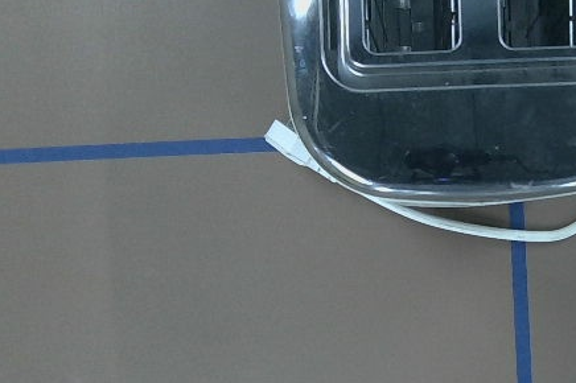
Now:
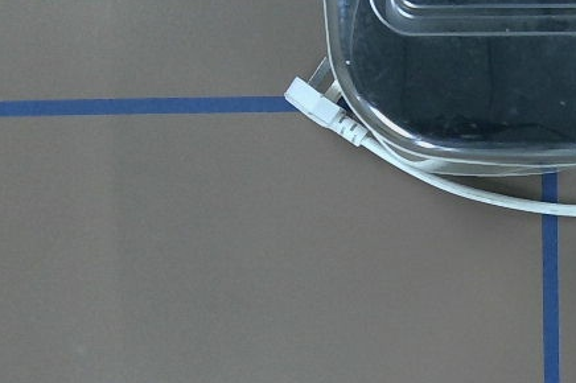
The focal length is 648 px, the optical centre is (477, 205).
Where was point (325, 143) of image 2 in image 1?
[305, 180]
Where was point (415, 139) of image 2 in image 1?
[370, 184]
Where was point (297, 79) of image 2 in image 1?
[276, 122]
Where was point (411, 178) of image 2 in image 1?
[386, 211]
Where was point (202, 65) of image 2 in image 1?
[188, 111]
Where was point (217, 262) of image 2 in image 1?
[205, 294]
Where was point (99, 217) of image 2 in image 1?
[95, 255]
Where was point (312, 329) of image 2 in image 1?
[296, 356]
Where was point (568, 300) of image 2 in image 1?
[538, 321]
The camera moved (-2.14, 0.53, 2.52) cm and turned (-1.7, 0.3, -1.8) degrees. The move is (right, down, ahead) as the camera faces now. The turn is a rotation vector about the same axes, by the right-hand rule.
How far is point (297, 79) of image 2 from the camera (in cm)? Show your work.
Same point in image 1: (276, 122)
Lens distortion: small
Without the rotation = (276, 122) rotated by (1.7, -0.3, 1.8) degrees = (274, 96)
Disparity in x = 274 − 297 = -23 px
Pixels from centre = 274 − 477 = -203 px
Depth = (focal length × move right − pixels from centre × move ahead) ÷ disparity = (648 × (-2.14) − (-203) × 2.52) ÷ (-23) = (-1386.72 − (-511.56)) ÷ (-23) = -875.16 ÷ (-23) = 38.1 cm
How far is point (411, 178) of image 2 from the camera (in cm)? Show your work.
Same point in image 1: (386, 211)
Lens distortion: small
Without the rotation = (386, 211) rotated by (1.7, -0.3, 1.8) degrees = (383, 189)
Disparity in x = 383 − 411 = -28 px
Pixels from centre = 383 − 477 = -94 px
Depth = (focal length × move right − pixels from centre × move ahead) ÷ disparity = (648 × (-2.14) − (-94) × 2.52) ÷ (-28) = (-1386.72 − (-236.88)) ÷ (-28) = -1149.84 ÷ (-28) = 41.1 cm
